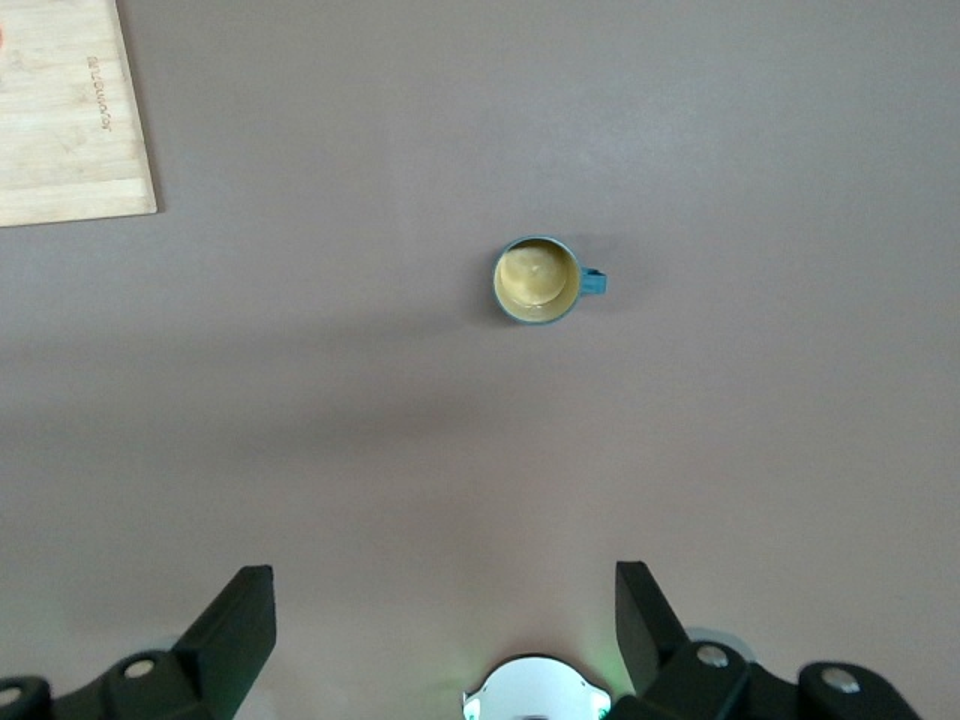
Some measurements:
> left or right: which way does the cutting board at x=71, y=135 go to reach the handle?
Right
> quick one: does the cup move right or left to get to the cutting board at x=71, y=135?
Left
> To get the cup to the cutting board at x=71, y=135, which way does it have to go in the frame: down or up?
Up
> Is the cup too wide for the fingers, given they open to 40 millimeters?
Yes
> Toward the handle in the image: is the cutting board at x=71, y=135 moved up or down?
Down
